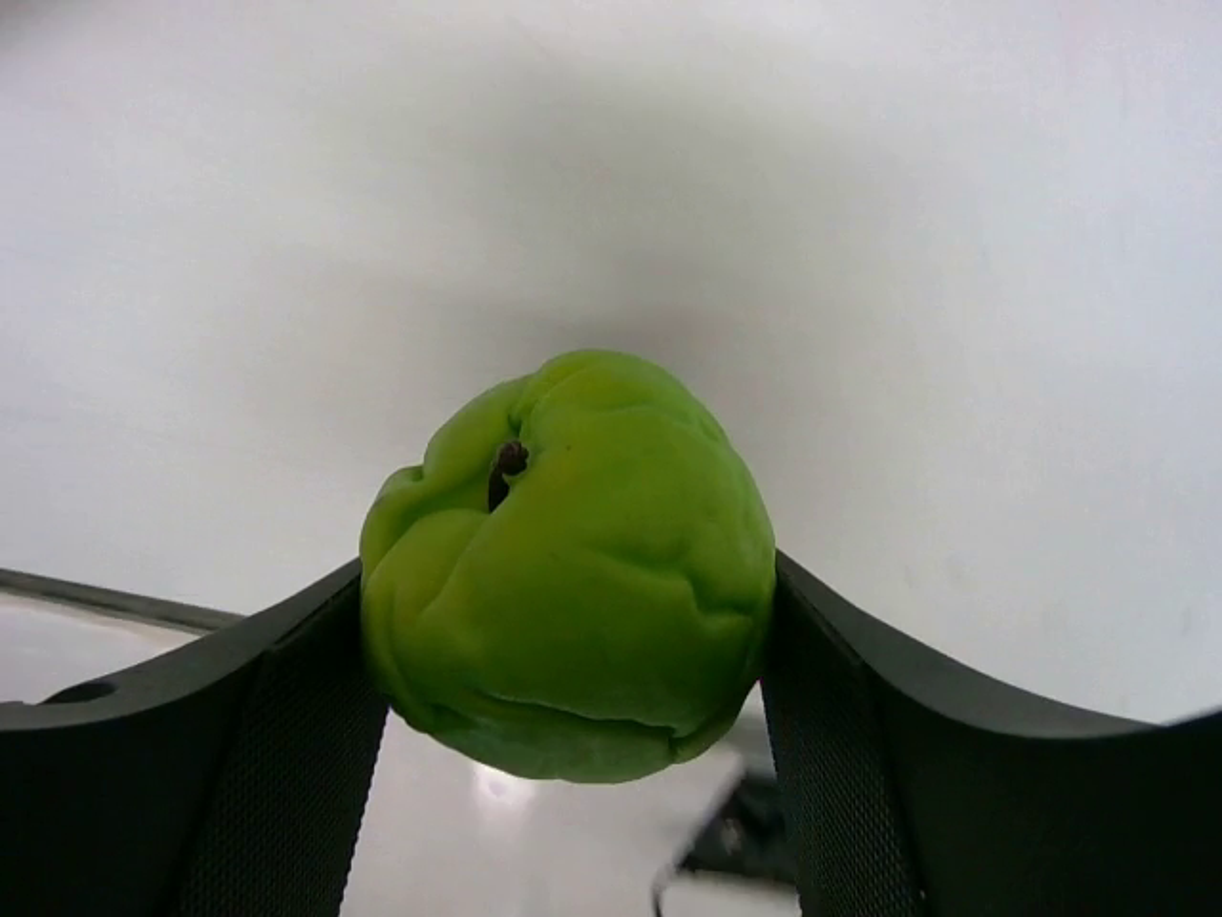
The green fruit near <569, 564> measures 0.062 meters across.
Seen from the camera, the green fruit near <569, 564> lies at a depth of 0.098 meters.
